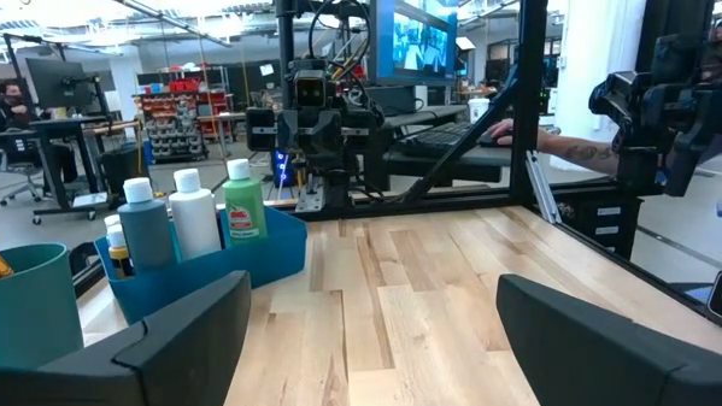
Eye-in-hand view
Find the left/right offset of the green bottle near 246,218 relative to the tips of the gripper.
Answer: About 12.6 cm to the left.
Align with the blue tray near 270,258: left or right?
Answer: From what I can see, left.
Is the grey-blue bottle near 145,222 left or right of the robot hand?
Answer: Left, judging by the image.
In the hand cam, gripper up or down to aim squarely at the teal cup near 18,312?
Answer: Down, as the camera sees it.
my fingertips and the white bottle near 193,205, less than 20 cm apart? Yes or no?
Answer: No.
Which direction, left or right, aligns the end effector with the teal cup near 18,312?
Answer: Left, judging by the image.
remaining gripper advance to the teal cup near 18,312?
Answer: The teal cup near 18,312: 18.1 cm.
